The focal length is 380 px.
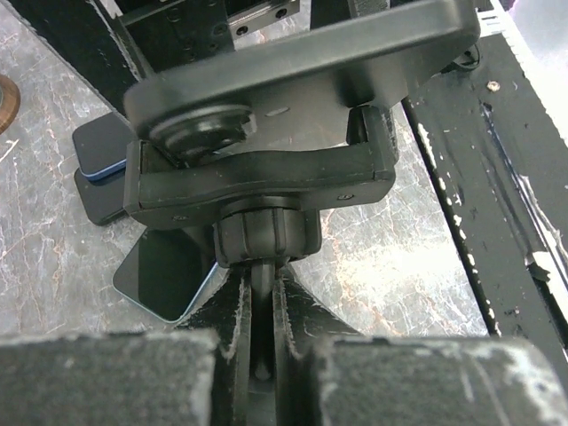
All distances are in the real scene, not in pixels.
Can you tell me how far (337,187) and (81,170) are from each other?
30.6cm

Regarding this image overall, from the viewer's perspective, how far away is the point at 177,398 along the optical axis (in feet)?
0.103

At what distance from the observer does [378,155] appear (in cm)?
9.6

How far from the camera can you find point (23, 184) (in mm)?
344

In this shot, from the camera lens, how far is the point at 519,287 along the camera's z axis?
11.36 inches

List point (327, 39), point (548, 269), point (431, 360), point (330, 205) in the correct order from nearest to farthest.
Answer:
point (431, 360), point (327, 39), point (330, 205), point (548, 269)

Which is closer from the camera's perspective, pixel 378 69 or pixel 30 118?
pixel 378 69

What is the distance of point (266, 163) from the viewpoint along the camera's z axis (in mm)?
96

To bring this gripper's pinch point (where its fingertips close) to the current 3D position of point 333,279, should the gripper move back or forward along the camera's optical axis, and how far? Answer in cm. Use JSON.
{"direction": "forward", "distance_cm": 14.8}

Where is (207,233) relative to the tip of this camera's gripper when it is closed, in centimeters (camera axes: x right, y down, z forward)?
(-5.6, -0.2, 15.9)

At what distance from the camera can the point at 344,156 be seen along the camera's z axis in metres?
0.096

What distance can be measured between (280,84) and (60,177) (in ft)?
1.122

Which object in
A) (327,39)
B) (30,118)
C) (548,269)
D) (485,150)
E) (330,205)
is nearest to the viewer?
(327,39)

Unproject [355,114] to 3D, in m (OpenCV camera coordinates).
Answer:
(0.018, -0.024, 0.096)

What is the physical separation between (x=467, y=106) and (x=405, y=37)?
32.4 centimetres

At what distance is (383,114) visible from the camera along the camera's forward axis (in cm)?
10.2

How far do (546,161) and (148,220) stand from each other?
33.9 centimetres

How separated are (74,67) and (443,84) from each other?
335mm

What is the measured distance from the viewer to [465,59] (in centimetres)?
36.3

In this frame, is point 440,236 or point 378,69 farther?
point 440,236

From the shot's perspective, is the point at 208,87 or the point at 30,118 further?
the point at 30,118

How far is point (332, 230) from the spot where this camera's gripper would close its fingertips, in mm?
170

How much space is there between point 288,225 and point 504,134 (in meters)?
0.312

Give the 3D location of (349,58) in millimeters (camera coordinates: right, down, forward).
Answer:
(12, -28, 69)

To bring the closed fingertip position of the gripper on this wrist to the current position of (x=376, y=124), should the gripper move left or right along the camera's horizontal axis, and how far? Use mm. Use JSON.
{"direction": "right", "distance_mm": 29}

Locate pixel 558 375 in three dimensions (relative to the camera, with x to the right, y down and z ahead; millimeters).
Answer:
(186, 111, 263)

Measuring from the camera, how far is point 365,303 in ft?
0.949
